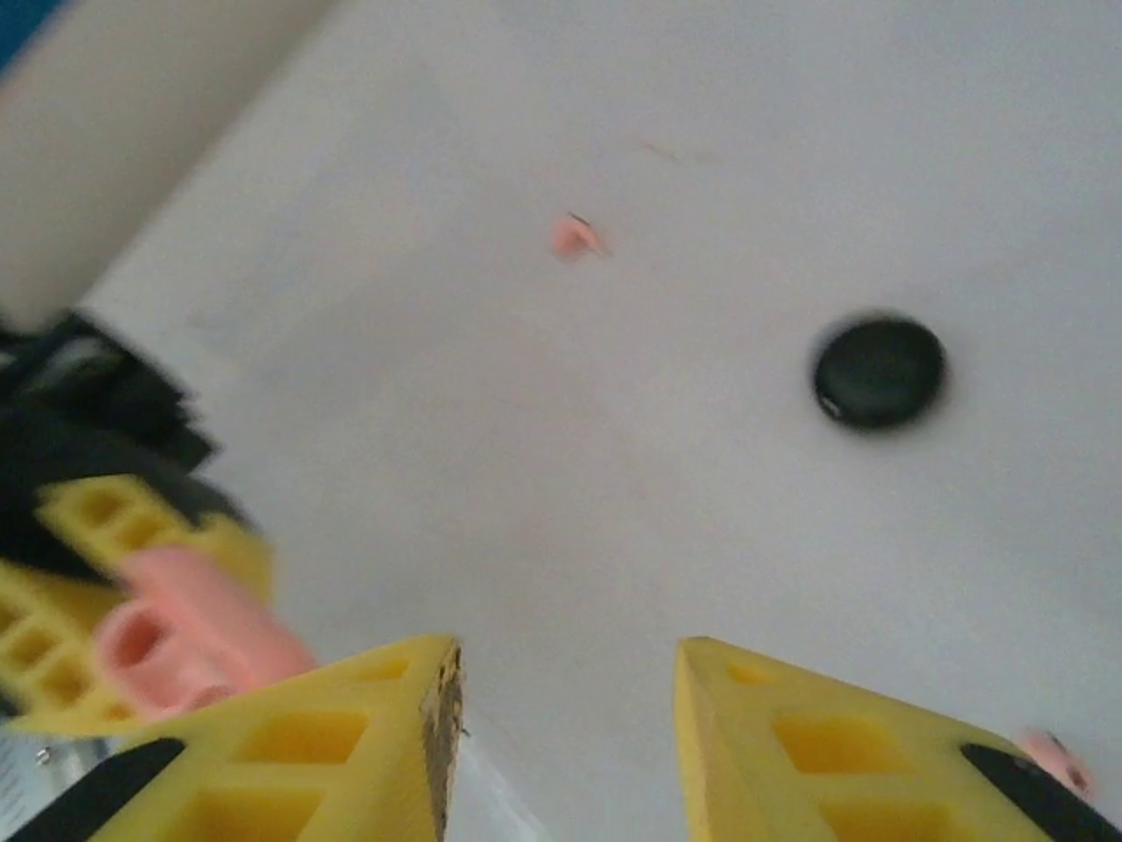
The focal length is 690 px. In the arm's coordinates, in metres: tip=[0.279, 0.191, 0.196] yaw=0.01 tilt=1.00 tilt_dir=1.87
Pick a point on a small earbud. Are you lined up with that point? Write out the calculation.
Small earbud: at (574, 235)
Where the gripper would land if lowered vertically: (780, 731)
Gap right in the image ~ -0.073 m
Gap up in the image ~ 0.245 m
Image right, in the arm's axes = (cos(yaw), sin(yaw)) = (cos(0.01), sin(0.01)) = (1.000, 0.010)
Image up, in the arm's axes = (-sin(yaw), cos(yaw)) = (-0.010, 1.000)
Move = gap right * image right + gap up * image up = -0.073 * (1.000, 0.010) + 0.245 * (-0.010, 1.000) = (-0.075, 0.244) m
Target = tip + move = (0.279, 0.191) + (-0.075, 0.244) = (0.204, 0.435) m
Distance to move = sqrt((-0.075)**2 + 0.244**2) = 0.255 m
Lined up (within 0.02 m)? 0.255 >= 0.02, so no
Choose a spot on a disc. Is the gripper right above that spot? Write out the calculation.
Disc: at (877, 371)
Where the gripper would land if lowered vertically: (780, 731)
Gap right in the image ~ 0.056 m
Gap up in the image ~ 0.124 m
Image right, in the arm's axes = (cos(yaw), sin(yaw)) = (cos(0.01), sin(0.01)) = (1.000, 0.010)
Image up, in the arm's axes = (-sin(yaw), cos(yaw)) = (-0.010, 1.000)
Move = gap right * image right + gap up * image up = 0.056 * (1.000, 0.010) + 0.124 * (-0.010, 1.000) = (0.055, 0.125) m
Target = tip + move = (0.279, 0.191) + (0.055, 0.125) = (0.334, 0.316) m
Distance to move = sqrt(0.055**2 + 0.125**2) = 0.137 m
Lined up (within 0.02 m)? 0.137 >= 0.02, so no
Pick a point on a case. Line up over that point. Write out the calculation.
Case: at (176, 641)
Where the gripper would land if lowered vertically: (780, 731)
Gap right in the image ~ -0.120 m
Gap up in the image ~ 0.015 m
Image right, in the arm's axes = (cos(yaw), sin(yaw)) = (cos(0.01), sin(0.01)) = (1.000, 0.010)
Image up, in the arm's axes = (-sin(yaw), cos(yaw)) = (-0.010, 1.000)
Move = gap right * image right + gap up * image up = -0.120 * (1.000, 0.010) + 0.015 * (-0.010, 1.000) = (-0.120, 0.014) m
Target = tip + move = (0.279, 0.191) + (-0.120, 0.014) = (0.159, 0.205) m
Distance to move = sqrt((-0.120)**2 + 0.014**2) = 0.121 m
Lined up already (within 0.02 m)? 0.121 >= 0.02, so no
